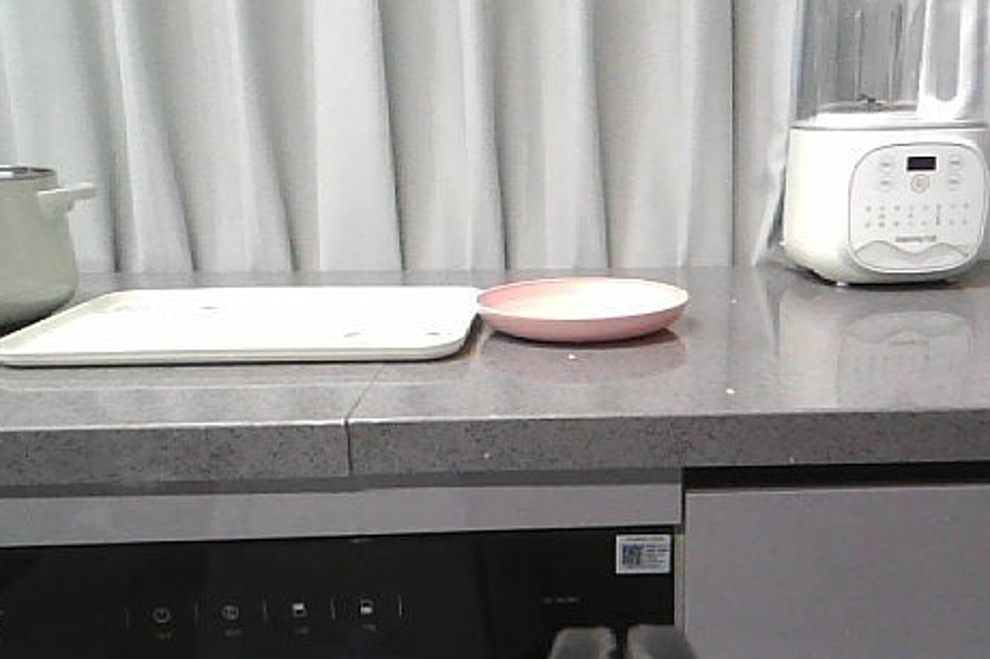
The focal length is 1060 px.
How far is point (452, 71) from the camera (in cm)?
126.4
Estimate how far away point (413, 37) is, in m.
1.255
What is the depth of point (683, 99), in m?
1.278
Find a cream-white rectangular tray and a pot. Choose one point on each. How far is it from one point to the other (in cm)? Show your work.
Cream-white rectangular tray: at (209, 323), depth ≈ 98.0 cm
Pot: at (5, 250), depth ≈ 94.3 cm
Gap in the image plane ≈ 17.4 cm
Depth gap = 98.0 - 94.3 = 3.7 cm
Straight-line distance = sqrt(gap in the image plane^2 + depth gap^2) = sqrt(17.4^2 + 3.7^2) = 17.8 cm
